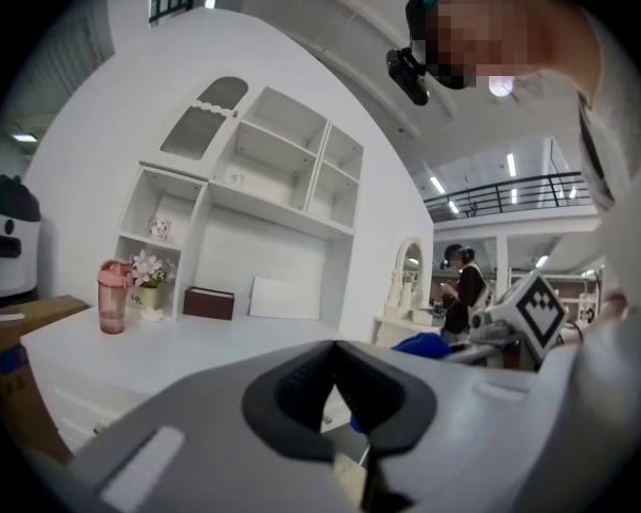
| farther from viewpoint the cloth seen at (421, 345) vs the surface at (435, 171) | The surface at (435, 171). |
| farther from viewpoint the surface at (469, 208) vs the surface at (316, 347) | The surface at (469, 208). |
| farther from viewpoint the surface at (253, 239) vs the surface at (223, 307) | The surface at (253, 239). |
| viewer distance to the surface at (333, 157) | 106.9 cm. |
